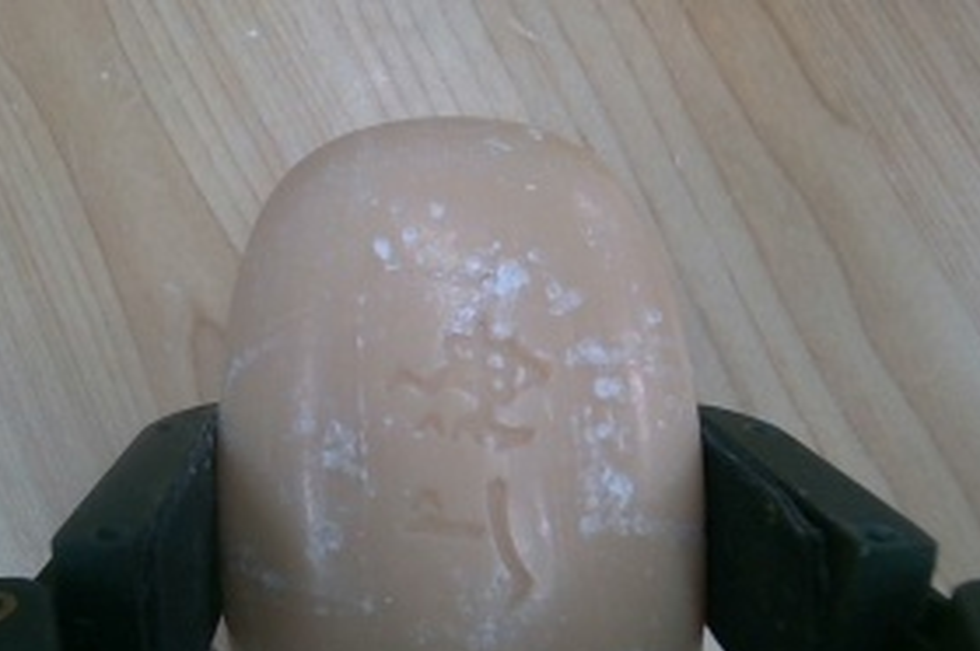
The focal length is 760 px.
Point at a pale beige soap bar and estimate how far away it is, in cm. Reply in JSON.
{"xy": [463, 544], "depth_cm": 7.5}
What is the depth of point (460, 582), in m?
0.075
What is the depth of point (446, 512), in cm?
7.6
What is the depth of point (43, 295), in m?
0.140
